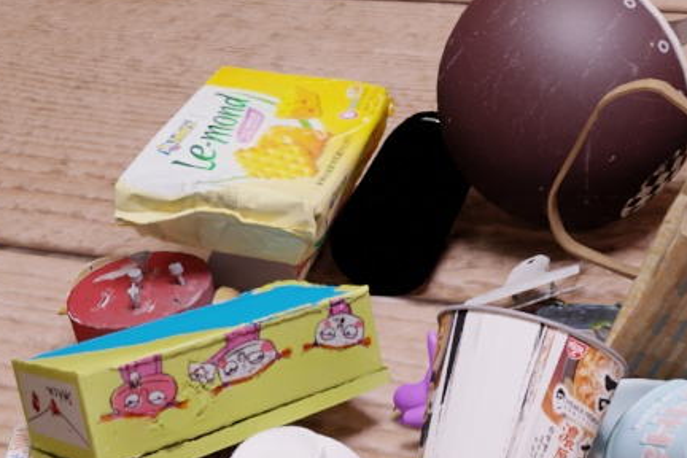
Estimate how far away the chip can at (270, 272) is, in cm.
124.4
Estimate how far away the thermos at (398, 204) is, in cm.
124.1
